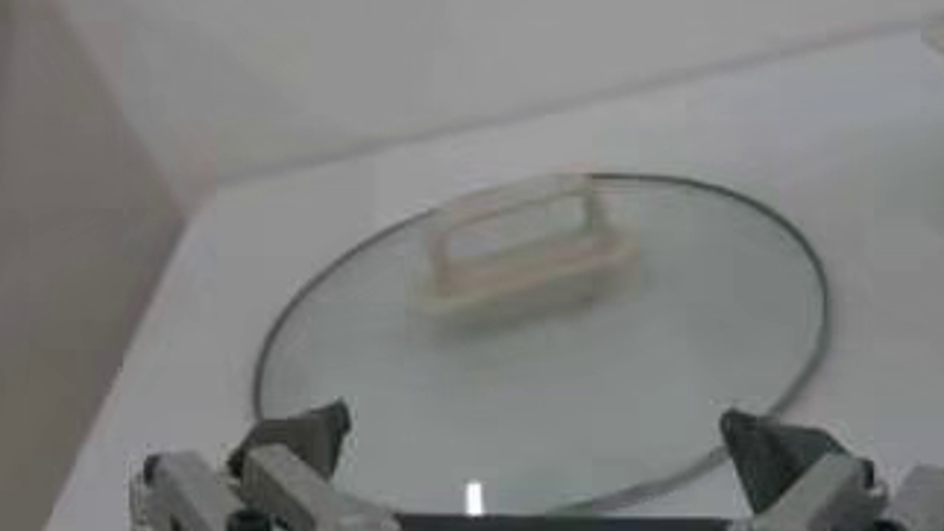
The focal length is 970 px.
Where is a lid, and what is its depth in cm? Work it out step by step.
Position in the image: (543, 344)
Opposite edges: (265, 343), (828, 343)
Apparent span = 828 - 265 = 563 px
Actual span ~ 27.7 cm
Depth = focal length * actual span / apparent span = 970 * 27.7 / 563 = 47.7 cm
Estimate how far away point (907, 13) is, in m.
0.71
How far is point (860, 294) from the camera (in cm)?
43.9
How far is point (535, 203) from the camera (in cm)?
46.2
